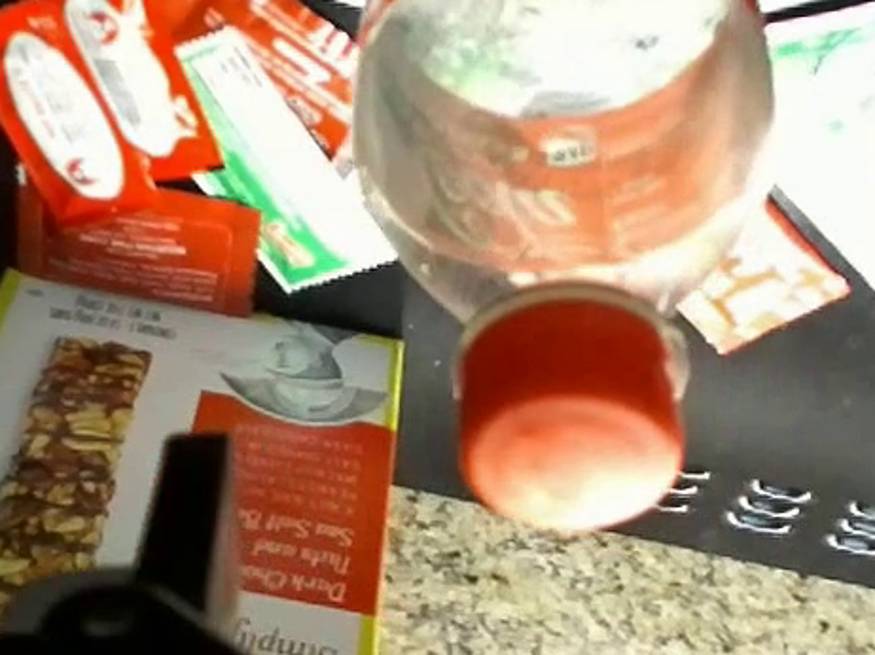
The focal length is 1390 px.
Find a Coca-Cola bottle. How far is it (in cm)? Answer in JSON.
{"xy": [571, 103], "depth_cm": 23.4}
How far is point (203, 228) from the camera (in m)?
0.44
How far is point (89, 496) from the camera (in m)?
0.40
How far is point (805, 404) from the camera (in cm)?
47.9
